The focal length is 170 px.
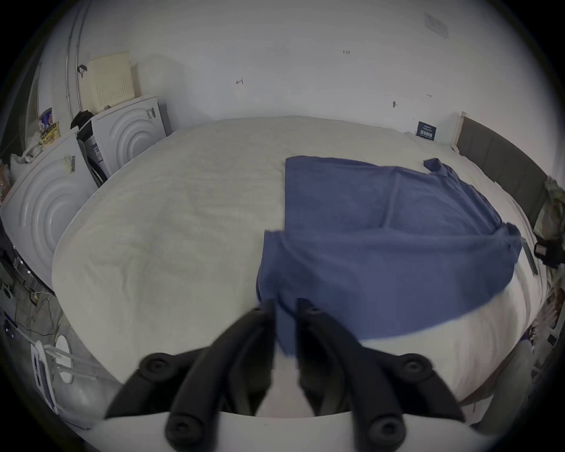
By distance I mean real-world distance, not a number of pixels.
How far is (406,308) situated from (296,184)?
0.830ft

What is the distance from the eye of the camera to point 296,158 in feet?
1.217

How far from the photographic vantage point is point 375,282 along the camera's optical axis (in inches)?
6.49

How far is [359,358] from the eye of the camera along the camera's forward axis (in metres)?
0.048

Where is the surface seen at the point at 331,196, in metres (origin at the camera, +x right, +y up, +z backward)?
(0.082, 0.051, -0.271)

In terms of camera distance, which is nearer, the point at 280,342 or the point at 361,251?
the point at 280,342

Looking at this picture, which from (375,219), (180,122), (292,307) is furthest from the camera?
(180,122)

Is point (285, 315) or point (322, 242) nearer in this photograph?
point (285, 315)

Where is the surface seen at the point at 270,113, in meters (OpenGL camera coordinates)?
(-0.078, 0.721, -0.916)

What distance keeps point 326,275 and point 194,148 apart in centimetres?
56.7

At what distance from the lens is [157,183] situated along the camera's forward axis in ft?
1.115

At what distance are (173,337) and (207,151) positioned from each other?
19.15 inches

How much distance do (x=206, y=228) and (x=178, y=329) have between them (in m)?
0.143

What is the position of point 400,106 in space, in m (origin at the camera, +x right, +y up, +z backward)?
(0.765, 0.777, -0.720)

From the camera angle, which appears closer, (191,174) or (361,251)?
(361,251)

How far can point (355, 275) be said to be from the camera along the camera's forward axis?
0.174 metres

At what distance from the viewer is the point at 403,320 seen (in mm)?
130

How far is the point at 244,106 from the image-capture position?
2.941 ft

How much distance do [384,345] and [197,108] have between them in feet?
4.695

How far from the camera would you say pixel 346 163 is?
357 millimetres

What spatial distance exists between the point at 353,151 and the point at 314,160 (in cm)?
14.7

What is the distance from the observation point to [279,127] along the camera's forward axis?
1.975 ft

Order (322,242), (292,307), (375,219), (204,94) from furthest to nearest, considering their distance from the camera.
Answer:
(204,94) > (375,219) > (322,242) > (292,307)
